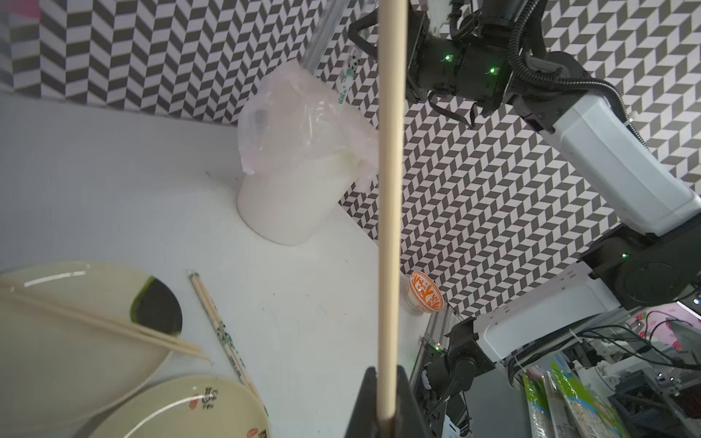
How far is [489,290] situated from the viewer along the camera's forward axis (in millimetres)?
694

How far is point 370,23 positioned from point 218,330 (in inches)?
16.44

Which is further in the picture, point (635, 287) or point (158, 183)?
point (158, 183)

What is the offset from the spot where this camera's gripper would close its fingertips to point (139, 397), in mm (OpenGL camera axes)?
(-219, -90, -133)

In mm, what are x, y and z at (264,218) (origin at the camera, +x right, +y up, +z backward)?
(-188, 28, -427)

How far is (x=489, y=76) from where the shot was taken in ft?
0.950

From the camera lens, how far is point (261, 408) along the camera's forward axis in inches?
10.94

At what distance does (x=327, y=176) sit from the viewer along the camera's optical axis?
1.240 feet

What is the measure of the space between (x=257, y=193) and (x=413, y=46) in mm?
304

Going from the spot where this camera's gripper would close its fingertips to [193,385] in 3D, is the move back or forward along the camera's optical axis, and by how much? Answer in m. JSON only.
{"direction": "forward", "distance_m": 0.164}

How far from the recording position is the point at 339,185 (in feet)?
1.335

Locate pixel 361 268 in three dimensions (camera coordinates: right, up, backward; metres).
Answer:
(-0.025, -0.075, -0.600)

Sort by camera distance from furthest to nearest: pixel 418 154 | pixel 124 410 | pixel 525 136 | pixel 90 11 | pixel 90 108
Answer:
pixel 418 154
pixel 525 136
pixel 90 108
pixel 90 11
pixel 124 410

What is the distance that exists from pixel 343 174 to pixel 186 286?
0.864 ft

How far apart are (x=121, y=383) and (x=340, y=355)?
26.1 centimetres

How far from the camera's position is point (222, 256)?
15.38 inches

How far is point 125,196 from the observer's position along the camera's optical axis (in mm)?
357

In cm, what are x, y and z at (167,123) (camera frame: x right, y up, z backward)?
(-42.7, 21.8, -51.0)

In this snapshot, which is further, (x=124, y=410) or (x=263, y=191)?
(x=263, y=191)

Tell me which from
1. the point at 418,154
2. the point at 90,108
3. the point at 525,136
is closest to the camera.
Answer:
the point at 90,108

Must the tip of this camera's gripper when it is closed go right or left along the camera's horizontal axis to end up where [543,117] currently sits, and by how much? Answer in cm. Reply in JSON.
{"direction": "right", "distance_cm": 19.3}

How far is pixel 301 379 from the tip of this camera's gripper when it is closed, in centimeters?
30.0

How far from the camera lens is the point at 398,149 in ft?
0.183

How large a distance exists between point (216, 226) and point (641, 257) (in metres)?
0.588

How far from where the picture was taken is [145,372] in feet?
0.802

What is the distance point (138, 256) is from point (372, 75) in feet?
2.027
